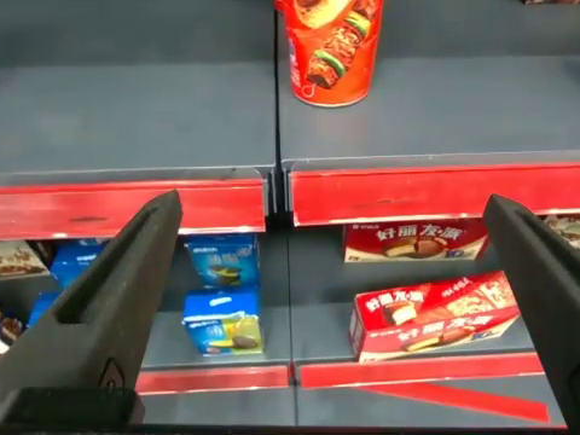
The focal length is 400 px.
I'm trying to figure out if the red can at (329, 48) or the spot at pixel (338, 323) is closer to the camera. Which?
A. the red can at (329, 48)
B. the spot at pixel (338, 323)
A
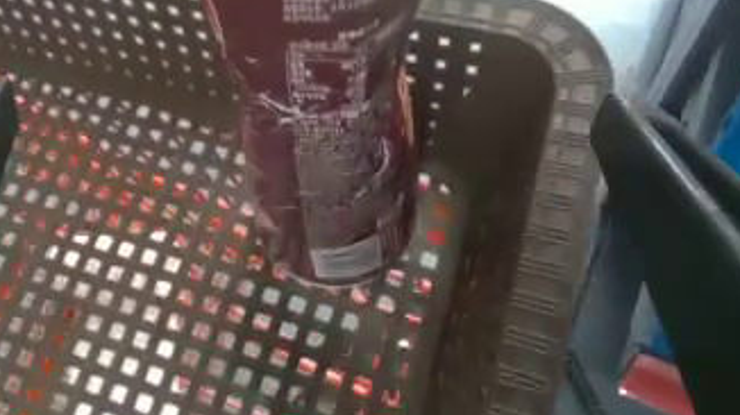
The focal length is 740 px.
I'm trying to figure out if the spot at pixel (457, 175) or the spot at pixel (534, 19) is closer to the camera. Which?
A. the spot at pixel (534, 19)
B. the spot at pixel (457, 175)
A
